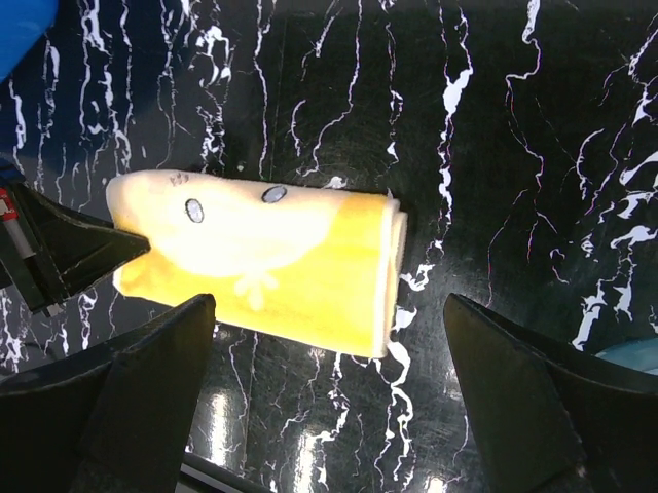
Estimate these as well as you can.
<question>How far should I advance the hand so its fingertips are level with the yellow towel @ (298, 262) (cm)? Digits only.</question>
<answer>9.6</answer>
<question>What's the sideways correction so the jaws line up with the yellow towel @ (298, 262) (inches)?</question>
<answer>left 0.9</answer>
